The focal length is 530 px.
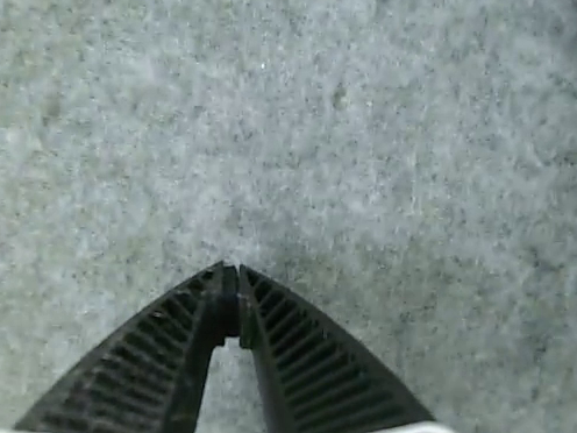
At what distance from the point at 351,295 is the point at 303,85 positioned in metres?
0.058

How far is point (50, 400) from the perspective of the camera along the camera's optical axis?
0.282 feet

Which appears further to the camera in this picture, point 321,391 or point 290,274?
point 290,274

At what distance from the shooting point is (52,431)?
0.263ft

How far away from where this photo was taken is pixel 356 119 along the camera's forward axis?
5.59 inches

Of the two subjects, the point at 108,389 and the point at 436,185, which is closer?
the point at 108,389

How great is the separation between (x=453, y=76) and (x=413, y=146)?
0.022 m

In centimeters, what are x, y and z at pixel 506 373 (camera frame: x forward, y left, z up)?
(13.8, -5.5, -4.0)

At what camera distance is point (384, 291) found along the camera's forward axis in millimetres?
139

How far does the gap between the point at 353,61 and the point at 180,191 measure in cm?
5.8

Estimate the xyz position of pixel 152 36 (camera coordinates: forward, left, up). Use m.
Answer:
(0.145, 0.038, 0.050)

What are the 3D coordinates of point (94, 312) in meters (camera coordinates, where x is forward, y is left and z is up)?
(0.140, 0.052, -0.026)

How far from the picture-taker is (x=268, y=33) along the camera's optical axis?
0.144m

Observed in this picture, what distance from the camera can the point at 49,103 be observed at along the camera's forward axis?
14.4cm

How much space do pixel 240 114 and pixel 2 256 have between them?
0.075 m

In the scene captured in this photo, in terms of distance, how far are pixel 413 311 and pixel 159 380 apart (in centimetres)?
7.1

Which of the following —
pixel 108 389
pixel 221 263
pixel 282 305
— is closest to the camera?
pixel 108 389

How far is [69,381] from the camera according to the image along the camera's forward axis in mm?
90

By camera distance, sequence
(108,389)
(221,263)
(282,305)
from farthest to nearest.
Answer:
(221,263) > (282,305) > (108,389)

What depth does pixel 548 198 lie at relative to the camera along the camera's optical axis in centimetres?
14.1

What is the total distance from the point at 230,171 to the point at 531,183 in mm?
79

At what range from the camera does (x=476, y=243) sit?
0.140 metres
